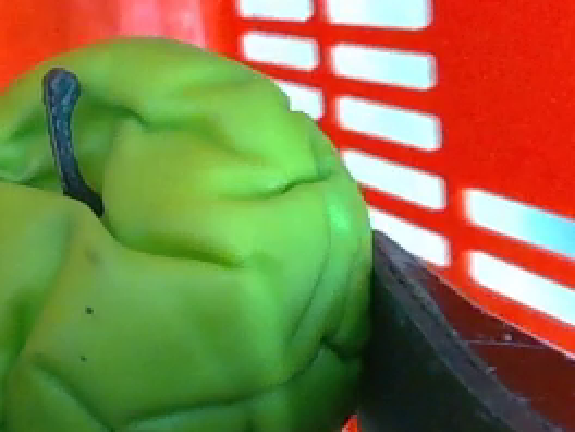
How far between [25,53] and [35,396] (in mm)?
201

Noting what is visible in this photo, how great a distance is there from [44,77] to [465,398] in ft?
0.211

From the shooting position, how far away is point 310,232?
11.1 cm

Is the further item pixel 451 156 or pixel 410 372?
pixel 451 156

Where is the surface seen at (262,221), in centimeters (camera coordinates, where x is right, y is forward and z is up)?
(-0.3, 10.8, 0.0)

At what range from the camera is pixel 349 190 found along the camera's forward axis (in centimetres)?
12.2

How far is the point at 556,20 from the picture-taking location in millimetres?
191

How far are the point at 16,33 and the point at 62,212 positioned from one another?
19.0cm

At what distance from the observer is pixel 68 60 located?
0.123 metres

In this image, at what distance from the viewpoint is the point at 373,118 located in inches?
9.81

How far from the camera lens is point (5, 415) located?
10.7 cm

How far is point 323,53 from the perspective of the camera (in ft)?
0.859

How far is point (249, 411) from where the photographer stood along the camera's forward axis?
0.352 ft

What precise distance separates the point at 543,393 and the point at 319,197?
0.036 metres

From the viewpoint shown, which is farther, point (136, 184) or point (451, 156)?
point (451, 156)

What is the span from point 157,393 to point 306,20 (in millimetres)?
179

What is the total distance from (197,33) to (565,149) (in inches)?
5.73

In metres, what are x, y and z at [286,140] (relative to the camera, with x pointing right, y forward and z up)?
(0.000, 0.117, 0.009)

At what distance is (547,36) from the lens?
7.63 inches

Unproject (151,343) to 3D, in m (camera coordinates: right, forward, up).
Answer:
(-0.015, 0.103, -0.014)
